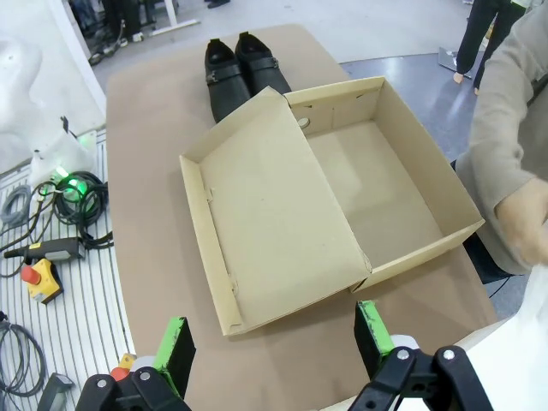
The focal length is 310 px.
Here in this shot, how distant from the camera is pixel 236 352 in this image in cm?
43.6

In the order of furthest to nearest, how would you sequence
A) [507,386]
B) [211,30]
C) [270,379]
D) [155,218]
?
1. [211,30]
2. [155,218]
3. [270,379]
4. [507,386]

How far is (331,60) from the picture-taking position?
26.05 inches

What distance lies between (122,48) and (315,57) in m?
2.407

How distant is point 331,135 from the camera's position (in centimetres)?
58.7

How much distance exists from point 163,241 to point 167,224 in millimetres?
33

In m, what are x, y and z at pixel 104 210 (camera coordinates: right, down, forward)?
(-0.403, -0.012, 0.690)

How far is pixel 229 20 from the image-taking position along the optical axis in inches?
84.56

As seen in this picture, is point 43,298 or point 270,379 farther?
point 43,298

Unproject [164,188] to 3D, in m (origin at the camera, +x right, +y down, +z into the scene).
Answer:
(-0.205, -0.052, 0.589)

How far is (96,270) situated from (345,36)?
211.8 centimetres

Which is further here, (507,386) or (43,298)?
(43,298)

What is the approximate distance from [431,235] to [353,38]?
6.376 feet

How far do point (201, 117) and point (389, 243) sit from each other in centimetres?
46.4

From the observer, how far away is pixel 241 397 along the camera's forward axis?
0.405 m

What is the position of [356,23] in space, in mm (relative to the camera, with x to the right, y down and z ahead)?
(657, -1442, 1984)

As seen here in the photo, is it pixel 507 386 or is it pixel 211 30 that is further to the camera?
pixel 211 30

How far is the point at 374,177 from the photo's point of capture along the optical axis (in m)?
0.540

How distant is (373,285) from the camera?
463 millimetres

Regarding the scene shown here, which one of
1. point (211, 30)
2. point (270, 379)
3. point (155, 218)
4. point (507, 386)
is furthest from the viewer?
point (211, 30)

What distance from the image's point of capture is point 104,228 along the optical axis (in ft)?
2.211

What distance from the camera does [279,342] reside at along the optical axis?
0.432 m

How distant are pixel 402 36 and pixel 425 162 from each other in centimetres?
195.2
